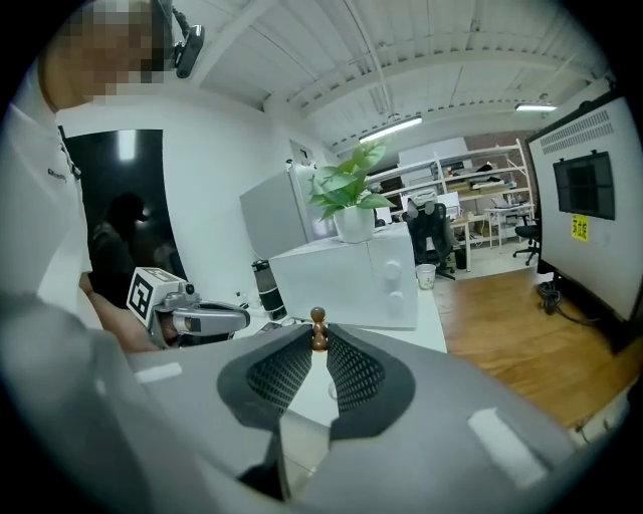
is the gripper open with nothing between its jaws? No, its tips are holding a small brown wooden piece.
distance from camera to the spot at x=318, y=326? 10.7 cm
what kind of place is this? an indoor lab or workshop
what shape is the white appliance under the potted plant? It's a rectangular box.
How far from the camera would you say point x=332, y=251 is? 39.7 cm
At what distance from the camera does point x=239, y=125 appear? 110.3 cm
